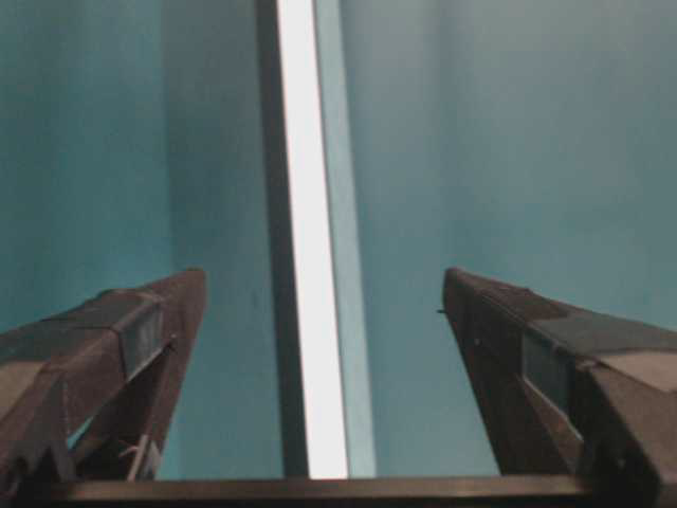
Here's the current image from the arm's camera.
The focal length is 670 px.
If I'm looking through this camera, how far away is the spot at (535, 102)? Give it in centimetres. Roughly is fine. Depth: 36cm.
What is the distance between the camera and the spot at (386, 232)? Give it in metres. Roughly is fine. Around 0.35m.
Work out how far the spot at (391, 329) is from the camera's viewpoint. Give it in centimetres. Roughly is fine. I'd say 34cm.
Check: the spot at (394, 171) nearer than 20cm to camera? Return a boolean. False
